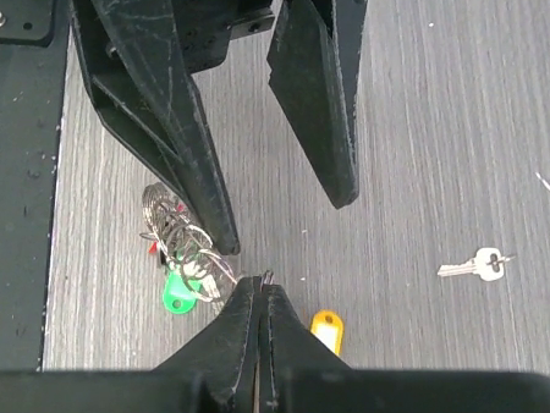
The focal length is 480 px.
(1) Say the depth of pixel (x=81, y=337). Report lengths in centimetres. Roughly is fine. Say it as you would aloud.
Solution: thirty centimetres
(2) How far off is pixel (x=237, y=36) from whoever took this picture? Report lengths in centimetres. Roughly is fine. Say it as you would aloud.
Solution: twenty-one centimetres
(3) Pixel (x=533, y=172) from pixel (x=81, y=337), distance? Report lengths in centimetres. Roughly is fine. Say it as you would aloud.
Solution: thirty-six centimetres
